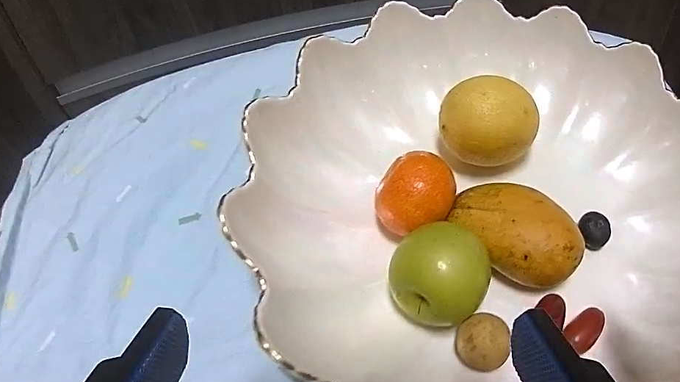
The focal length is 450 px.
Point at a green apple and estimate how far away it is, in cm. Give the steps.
Location: (438, 273)
Opposite edges: (417, 322), (460, 227)
Size in the image = sqrt((460 - 417)**2 + (322 - 227)**2) = 104 px
True size ~ 4.9 cm
Distance = focal length * true size / size in the image = 450 * 4.9 / 104 = 21.2 cm
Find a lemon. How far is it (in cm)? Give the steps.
Location: (487, 114)
Opposite edges: (489, 75), (489, 166)
Size in the image = 166 - 75 = 91 px
True size ~ 5.2 cm
Distance = focal length * true size / size in the image = 450 * 5.2 / 91 = 25.7 cm
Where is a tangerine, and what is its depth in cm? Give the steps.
Location: (418, 186)
Opposite edges: (375, 206), (453, 174)
Size in the image = sqrt((453 - 375)**2 + (206 - 174)**2) = 84 px
True size ~ 4.4 cm
Distance = focal length * true size / size in the image = 450 * 4.4 / 84 = 23.6 cm
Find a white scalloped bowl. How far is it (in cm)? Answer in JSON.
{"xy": [626, 150], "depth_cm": 25.8}
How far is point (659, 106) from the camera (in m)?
0.24
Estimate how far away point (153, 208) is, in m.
0.28
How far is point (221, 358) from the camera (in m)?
0.22
